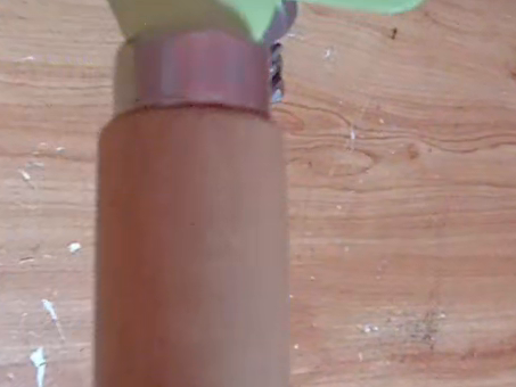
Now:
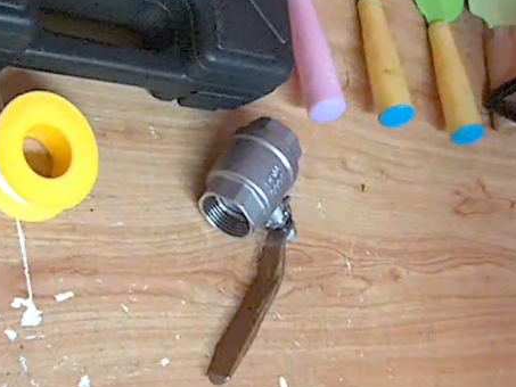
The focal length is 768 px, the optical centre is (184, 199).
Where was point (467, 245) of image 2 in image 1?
out of view
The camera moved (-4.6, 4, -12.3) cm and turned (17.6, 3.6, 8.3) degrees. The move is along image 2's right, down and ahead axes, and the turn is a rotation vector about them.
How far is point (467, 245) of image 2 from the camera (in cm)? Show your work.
Match in image 1: out of view, so can't triangulate
Estimated depth ≈ 60.4 cm
